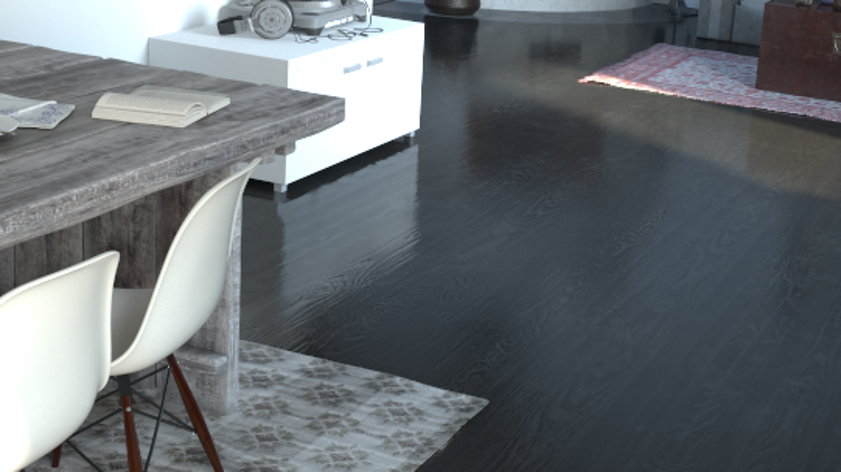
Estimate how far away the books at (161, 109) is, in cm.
303.3
